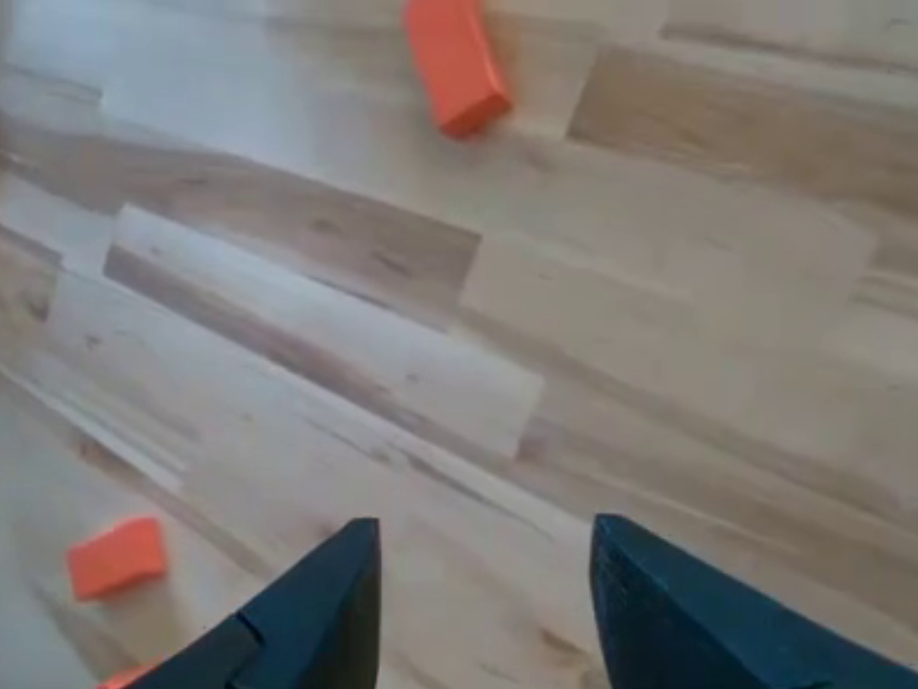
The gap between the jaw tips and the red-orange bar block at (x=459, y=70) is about 9.9in.
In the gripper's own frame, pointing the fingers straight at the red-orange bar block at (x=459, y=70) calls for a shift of 0.2in to the right and 3.2in up.
